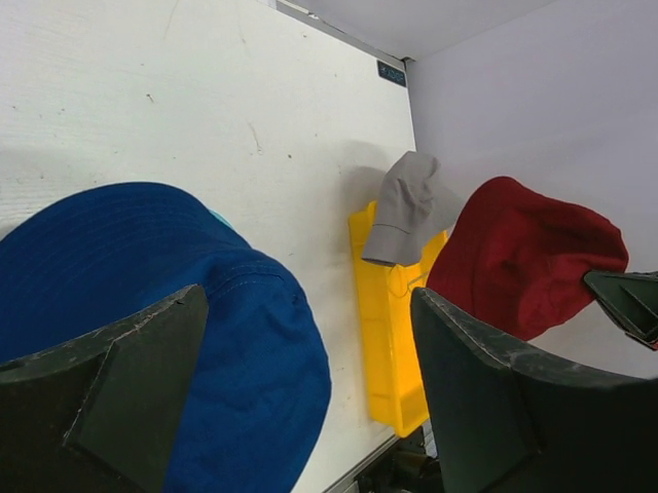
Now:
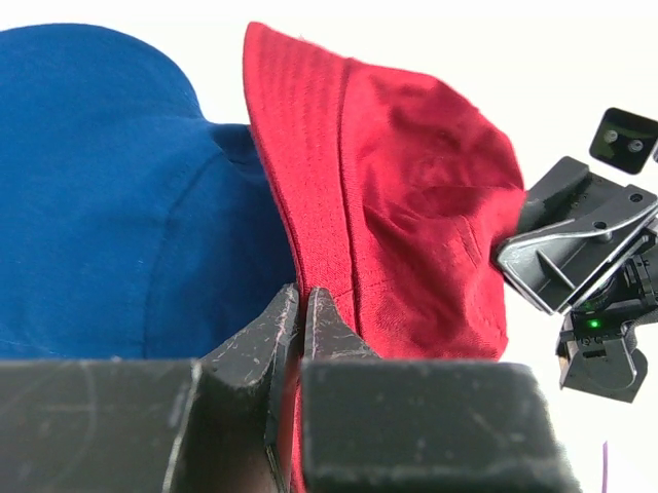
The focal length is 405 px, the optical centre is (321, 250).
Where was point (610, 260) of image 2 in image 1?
out of view
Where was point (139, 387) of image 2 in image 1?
on the gripper
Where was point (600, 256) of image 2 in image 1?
out of view
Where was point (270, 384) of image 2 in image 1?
on the gripper
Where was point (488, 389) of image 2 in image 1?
on the gripper
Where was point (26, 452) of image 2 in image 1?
on the gripper
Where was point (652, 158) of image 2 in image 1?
out of view
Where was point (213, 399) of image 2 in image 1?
on the gripper
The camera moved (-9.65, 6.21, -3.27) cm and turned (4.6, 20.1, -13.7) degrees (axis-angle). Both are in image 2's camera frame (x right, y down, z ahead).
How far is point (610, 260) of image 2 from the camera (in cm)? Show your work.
Same point in image 1: out of view, so can't triangulate
Estimated depth ≈ 27.5 cm
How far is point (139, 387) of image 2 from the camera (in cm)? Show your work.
Same point in image 1: it moves with the camera, so can't triangulate
Estimated depth ≈ 3.3 cm
